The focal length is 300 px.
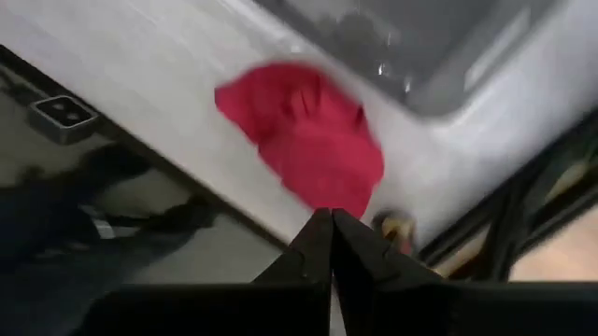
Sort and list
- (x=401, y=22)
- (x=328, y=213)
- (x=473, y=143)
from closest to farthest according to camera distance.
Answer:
(x=328, y=213) → (x=401, y=22) → (x=473, y=143)

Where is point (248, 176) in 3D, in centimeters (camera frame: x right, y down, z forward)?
(-6.6, 0.9, 36.5)

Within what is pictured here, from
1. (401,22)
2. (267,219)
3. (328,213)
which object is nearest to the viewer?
(328,213)

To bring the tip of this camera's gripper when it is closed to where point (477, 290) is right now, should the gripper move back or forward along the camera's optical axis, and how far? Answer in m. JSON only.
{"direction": "back", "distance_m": 0.075}

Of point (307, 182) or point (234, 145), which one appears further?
point (234, 145)

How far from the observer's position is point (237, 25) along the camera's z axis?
0.963ft

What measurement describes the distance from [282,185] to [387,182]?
0.396ft

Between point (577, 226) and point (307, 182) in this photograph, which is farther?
point (577, 226)

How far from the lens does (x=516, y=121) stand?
290mm

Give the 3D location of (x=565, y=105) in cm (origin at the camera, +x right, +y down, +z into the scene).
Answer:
(24.3, -6.0, 27.7)

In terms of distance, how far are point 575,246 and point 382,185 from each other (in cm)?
22.1

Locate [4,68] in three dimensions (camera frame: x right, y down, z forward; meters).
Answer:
(-0.347, -0.118, 0.350)

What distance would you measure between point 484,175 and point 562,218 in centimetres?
8.9

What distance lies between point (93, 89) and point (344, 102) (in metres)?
0.294

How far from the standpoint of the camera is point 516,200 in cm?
29.0

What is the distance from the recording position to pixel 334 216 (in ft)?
0.315

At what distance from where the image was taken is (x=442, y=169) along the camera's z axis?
321 millimetres

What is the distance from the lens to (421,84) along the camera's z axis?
289 millimetres

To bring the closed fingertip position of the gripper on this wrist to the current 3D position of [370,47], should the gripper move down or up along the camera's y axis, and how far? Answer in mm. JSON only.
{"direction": "up", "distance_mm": 133}

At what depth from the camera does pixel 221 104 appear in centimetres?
31.1

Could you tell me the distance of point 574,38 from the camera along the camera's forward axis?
0.837 feet

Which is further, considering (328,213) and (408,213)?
(408,213)

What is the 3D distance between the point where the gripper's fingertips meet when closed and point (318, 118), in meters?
0.150

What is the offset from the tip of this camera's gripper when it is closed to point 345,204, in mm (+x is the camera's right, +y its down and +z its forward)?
(33, 18, 201)

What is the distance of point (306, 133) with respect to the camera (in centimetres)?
24.8

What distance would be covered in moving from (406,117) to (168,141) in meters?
0.271

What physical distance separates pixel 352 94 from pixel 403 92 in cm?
4.9
